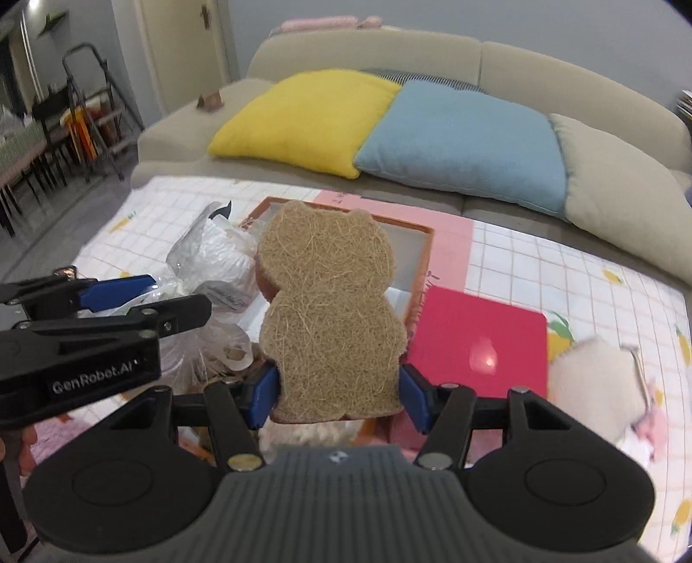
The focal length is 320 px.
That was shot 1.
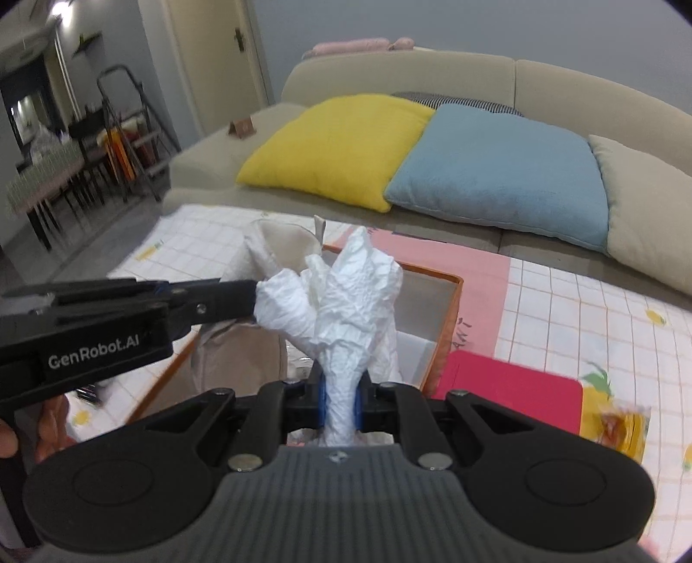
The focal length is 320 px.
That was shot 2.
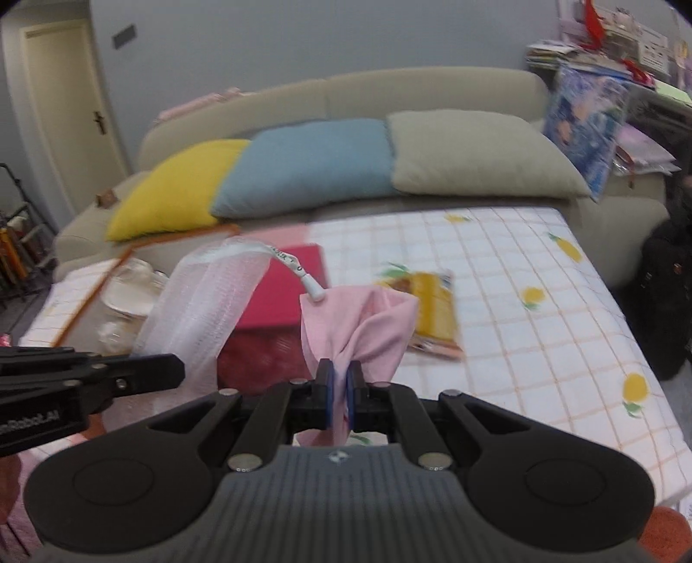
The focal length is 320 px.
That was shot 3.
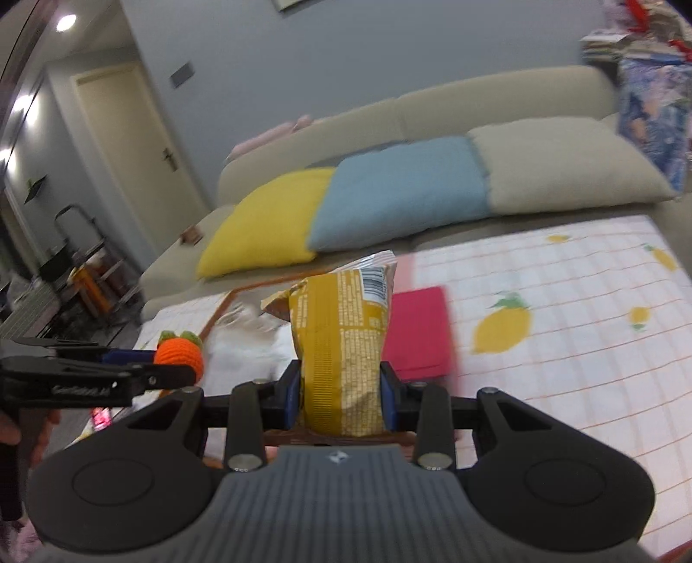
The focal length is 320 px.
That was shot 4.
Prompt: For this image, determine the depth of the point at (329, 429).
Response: About 0.115 m from the camera.

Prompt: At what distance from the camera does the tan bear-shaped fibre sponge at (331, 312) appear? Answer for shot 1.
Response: Estimated at 0.136 m.

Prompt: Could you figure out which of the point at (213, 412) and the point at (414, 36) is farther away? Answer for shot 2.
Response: My answer is the point at (414, 36).

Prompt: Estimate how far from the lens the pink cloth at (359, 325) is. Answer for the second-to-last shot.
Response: The depth is 0.162 m.

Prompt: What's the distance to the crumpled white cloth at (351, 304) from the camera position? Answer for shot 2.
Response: About 0.119 m from the camera.

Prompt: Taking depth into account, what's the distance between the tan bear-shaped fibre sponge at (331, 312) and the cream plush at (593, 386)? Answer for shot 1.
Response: About 0.314 m, straight-line.

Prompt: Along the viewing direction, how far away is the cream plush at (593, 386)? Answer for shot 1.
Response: It's about 0.260 m away.

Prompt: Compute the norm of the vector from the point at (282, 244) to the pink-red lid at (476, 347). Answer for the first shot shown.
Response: About 0.176 m.

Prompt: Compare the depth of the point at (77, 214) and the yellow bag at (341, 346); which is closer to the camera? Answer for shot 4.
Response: The yellow bag at (341, 346) is nearer.

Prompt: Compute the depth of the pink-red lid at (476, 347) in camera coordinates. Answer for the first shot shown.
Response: I'd estimate 0.237 m.

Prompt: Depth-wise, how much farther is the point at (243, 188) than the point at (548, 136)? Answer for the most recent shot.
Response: The point at (243, 188) is 0.870 m farther back.

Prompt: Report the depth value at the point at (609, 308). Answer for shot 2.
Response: It's about 0.357 m away.

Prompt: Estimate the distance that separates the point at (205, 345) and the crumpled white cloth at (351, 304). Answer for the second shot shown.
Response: Around 0.075 m.

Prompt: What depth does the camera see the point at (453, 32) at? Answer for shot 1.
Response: 0.908 m or so.

